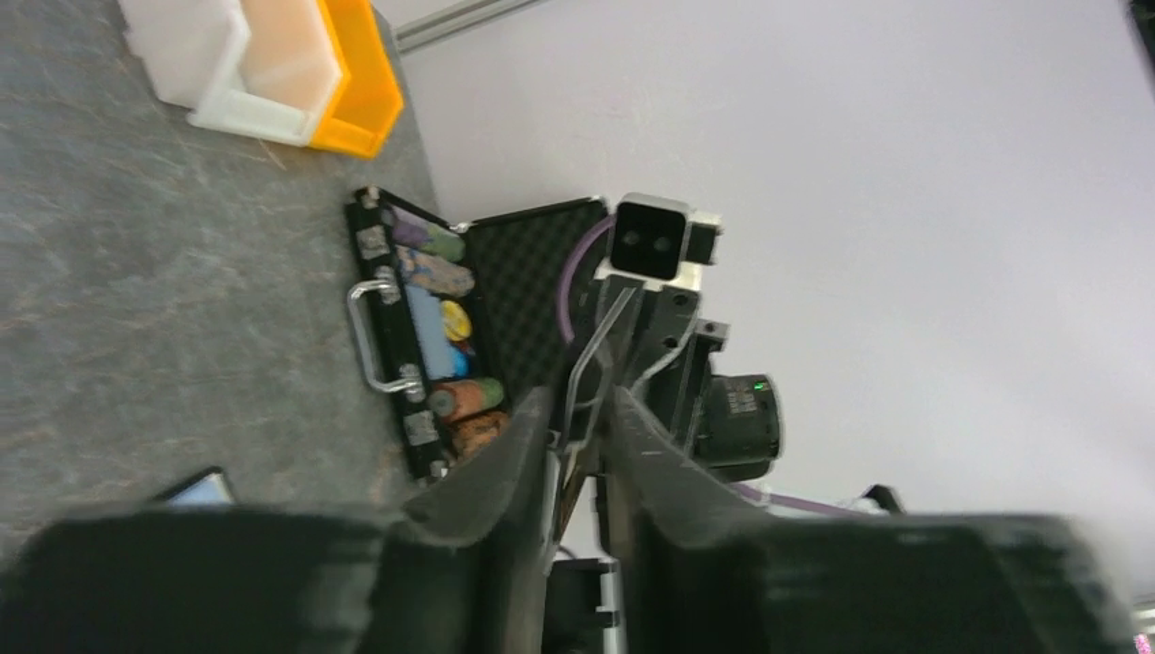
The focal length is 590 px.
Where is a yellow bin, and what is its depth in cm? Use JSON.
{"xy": [367, 102], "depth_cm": 57.8}
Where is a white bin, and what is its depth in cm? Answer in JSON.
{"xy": [239, 34], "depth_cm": 35.3}
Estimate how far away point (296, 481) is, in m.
0.404
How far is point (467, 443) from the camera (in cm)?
60.6
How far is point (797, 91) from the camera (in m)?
0.789
